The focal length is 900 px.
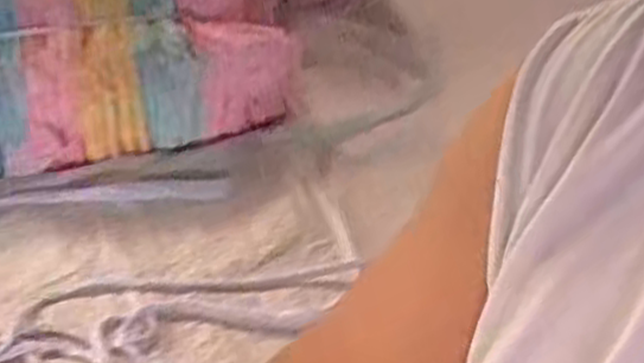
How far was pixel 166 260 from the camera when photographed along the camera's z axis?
82.2cm

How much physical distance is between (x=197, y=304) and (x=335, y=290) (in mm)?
118

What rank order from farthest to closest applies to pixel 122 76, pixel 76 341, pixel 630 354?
1. pixel 122 76
2. pixel 76 341
3. pixel 630 354

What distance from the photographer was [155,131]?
0.92 m

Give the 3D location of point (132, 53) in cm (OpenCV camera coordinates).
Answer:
(-19.3, -12.9, 90.5)

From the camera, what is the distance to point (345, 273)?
797mm

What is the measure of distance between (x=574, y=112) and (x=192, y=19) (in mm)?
682

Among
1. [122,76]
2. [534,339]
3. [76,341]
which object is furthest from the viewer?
[122,76]

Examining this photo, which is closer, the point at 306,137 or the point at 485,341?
the point at 485,341

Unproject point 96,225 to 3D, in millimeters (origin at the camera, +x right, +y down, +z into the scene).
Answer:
(-219, 43, 869)

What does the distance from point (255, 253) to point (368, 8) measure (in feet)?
1.97

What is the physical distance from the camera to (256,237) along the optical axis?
0.83m

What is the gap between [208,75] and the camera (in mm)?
927

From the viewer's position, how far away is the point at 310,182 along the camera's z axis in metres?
0.91

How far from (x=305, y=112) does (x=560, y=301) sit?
2.326 ft

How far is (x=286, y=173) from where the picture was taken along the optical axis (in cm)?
90.8

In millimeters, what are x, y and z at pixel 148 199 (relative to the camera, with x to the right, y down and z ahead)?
(-173, 19, 898)

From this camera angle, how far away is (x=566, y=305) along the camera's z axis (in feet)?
0.97

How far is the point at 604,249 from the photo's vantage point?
0.962ft

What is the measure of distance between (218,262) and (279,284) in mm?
62

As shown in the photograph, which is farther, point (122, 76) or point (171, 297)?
point (122, 76)

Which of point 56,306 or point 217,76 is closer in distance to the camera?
point 56,306

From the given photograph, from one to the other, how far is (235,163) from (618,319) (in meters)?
0.67
